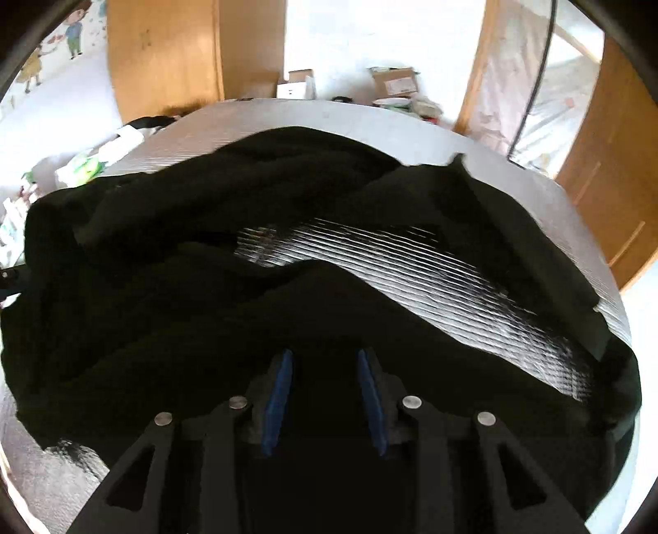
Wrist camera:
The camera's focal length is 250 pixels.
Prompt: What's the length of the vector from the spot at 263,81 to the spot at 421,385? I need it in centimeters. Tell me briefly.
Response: Close to 135.2 centimeters.

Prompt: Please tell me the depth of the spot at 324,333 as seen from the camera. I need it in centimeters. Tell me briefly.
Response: Close to 13.0 centimeters.

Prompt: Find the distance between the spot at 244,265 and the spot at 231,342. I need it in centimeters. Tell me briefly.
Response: Straight line: 5.2 centimeters.

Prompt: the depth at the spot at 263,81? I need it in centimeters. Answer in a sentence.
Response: It's about 89.1 centimeters away.

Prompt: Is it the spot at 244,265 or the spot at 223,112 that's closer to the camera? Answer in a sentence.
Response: It looks like the spot at 244,265 is nearer.

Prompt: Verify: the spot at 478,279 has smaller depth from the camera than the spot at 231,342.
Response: No.

